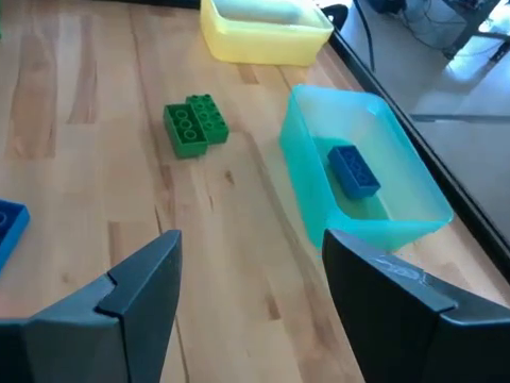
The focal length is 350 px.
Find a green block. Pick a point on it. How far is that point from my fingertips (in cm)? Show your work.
Where the fingertips would meet: at (262, 248), depth ≈ 10.9 cm
Green block: at (186, 136), depth ≈ 36.4 cm
Forward = object depth − fingertip depth = 36.4 − 10.9 = 25.5 cm
Right of the fingertips ≈ -5.5 cm
Down from the fingertips ≈ -7.4 cm
Total distance = √(forward² + right² + down²) = √(25.5² + (-5.5)² + (-7.4)²) = 27.1 cm
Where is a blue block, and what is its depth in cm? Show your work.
Position in the image: (359, 182)
Opposite edges: (337, 180), (366, 163)
Apparent span = √((366 − 337)² + (180 − 163)²) = 34 px
Physical span ≈ 3.9 cm
Depth = focal length × physical span / apparent span = 350 × 3.9 / 34 = 40.1 cm
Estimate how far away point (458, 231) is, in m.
0.40
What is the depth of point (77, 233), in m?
0.29
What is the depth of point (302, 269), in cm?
32.4
